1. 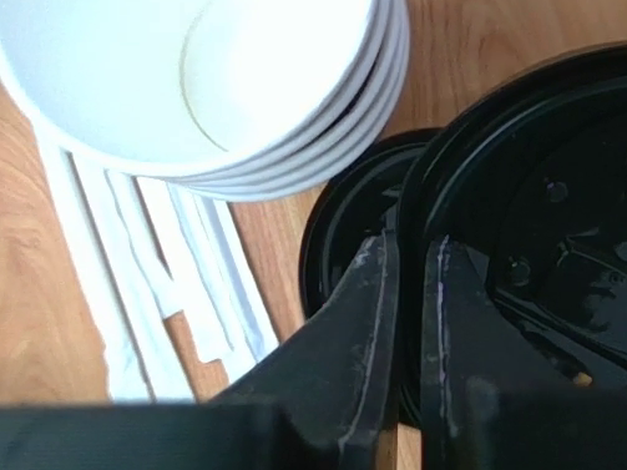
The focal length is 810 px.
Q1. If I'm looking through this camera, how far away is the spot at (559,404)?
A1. 34mm

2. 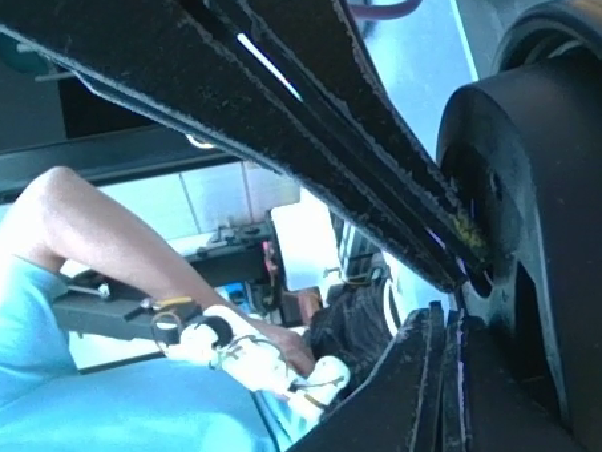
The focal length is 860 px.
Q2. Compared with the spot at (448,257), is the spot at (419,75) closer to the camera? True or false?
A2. False

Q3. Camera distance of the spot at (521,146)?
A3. 102mm

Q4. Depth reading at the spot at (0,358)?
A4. 1198mm

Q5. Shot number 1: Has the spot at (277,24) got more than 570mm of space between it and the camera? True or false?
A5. False

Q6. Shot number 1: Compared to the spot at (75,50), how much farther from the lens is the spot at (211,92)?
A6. 59mm

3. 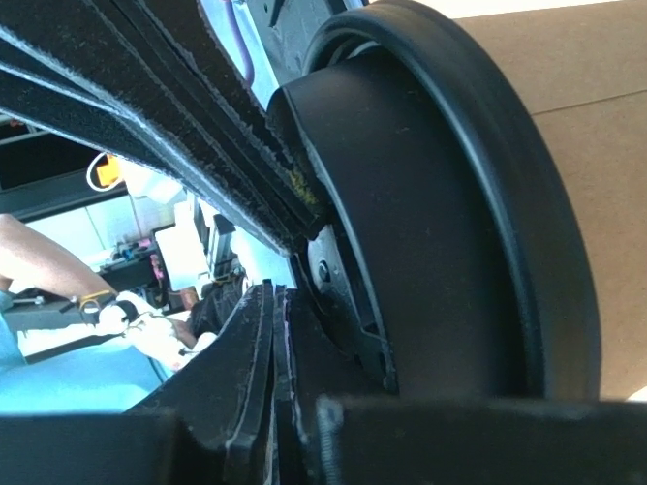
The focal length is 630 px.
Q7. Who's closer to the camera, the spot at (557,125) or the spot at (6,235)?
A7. The spot at (557,125)

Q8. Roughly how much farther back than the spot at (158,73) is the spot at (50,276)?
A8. 1017mm

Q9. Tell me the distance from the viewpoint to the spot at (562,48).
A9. 98mm

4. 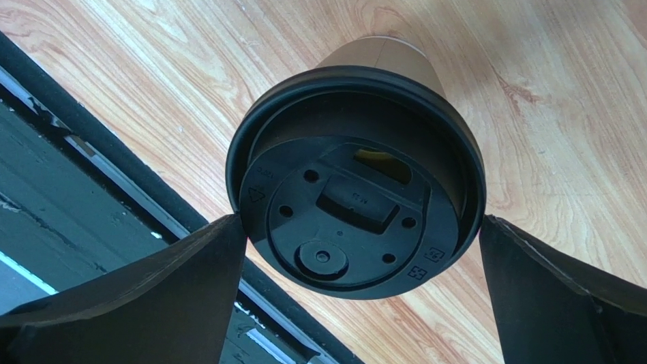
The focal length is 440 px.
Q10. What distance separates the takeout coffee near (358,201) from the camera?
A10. 136mm

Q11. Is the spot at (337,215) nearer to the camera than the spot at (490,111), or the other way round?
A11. The spot at (337,215)

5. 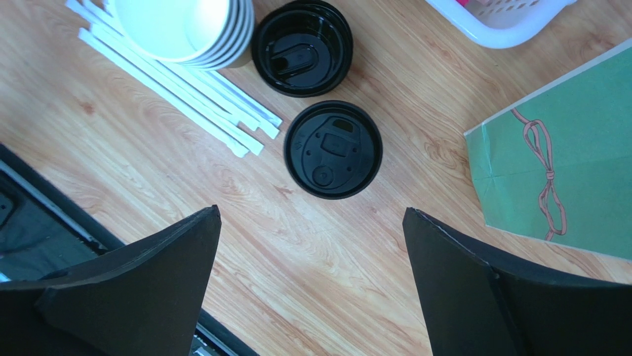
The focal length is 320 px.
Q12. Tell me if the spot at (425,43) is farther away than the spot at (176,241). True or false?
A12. True

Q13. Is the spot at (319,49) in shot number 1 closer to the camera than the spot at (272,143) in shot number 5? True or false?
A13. True

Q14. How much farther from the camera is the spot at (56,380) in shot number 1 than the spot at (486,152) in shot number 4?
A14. 96mm

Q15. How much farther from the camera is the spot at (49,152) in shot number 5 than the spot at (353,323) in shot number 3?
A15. 295mm

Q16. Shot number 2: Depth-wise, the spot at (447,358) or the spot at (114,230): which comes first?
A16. The spot at (447,358)

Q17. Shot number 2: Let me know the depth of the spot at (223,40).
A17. 110mm

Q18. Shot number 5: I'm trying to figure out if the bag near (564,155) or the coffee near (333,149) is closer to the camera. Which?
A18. The bag

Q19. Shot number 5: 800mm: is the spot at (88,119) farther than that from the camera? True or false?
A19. False

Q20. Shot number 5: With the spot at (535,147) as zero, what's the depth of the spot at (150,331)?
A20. -146mm

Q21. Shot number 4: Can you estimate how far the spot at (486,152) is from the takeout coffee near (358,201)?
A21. 124mm

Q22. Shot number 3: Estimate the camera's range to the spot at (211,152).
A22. 100mm

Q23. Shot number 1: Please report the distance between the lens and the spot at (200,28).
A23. 260mm

